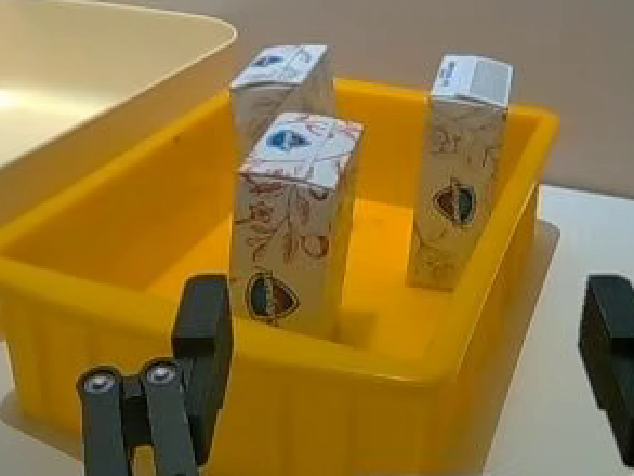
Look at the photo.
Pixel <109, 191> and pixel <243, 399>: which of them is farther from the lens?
pixel <109, 191>
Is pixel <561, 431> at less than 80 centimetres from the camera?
yes
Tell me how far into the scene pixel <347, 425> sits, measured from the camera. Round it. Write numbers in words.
twenty-seven centimetres
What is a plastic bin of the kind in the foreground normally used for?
Storing or carrying items.
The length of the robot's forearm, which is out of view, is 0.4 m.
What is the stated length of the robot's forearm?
0.4 m.
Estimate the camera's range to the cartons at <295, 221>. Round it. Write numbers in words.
thirty centimetres
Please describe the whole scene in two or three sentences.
A yellow plastic bin rests on a white surface and contains three tall, pale boxes decorated with botanical patterns and shield-shaped emblems. Part of a paler yellow container is visible at the upper left, and a plain, dull-coloured wall forms the background. Two black gripper jaws extend into the lower part of the view.
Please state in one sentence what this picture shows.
The picture shows a yellow plastic bin holding three upright printed boxes, with the dark jaws of a gripper in the foreground.
